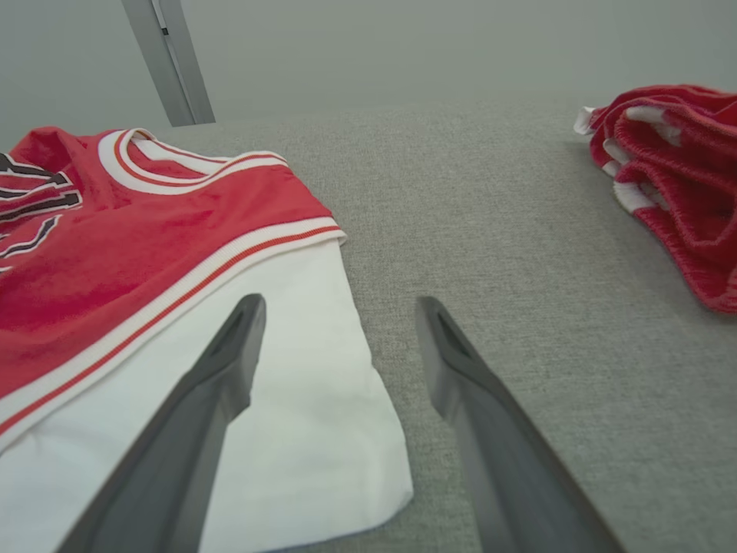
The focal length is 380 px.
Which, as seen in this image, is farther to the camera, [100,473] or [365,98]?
[365,98]

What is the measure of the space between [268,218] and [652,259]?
0.18 m

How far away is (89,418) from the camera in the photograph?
12.5 cm

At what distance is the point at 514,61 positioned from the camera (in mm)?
595

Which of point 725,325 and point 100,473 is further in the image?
point 725,325

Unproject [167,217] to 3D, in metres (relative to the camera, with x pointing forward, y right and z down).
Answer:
(0.185, -0.104, -0.031)

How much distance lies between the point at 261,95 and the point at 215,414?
0.62 meters

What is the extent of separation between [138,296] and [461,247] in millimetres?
151

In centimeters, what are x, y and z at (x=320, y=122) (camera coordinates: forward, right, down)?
(31.6, -4.1, -13.1)

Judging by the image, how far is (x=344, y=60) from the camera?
56.4cm

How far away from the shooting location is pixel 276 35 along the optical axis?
52.9cm

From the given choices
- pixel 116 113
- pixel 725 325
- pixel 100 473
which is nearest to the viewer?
pixel 100 473

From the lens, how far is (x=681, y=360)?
0.15m

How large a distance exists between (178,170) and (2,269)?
0.12m

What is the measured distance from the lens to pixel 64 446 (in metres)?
0.12

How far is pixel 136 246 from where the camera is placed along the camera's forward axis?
170mm

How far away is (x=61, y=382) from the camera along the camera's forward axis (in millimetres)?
129

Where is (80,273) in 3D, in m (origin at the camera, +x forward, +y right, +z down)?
(0.158, -0.131, -0.002)

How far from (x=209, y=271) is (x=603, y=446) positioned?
0.16 m

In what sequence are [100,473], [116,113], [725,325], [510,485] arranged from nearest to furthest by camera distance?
[510,485]
[100,473]
[725,325]
[116,113]

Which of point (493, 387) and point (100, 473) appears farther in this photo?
point (100, 473)

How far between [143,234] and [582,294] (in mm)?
203

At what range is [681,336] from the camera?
0.518 feet
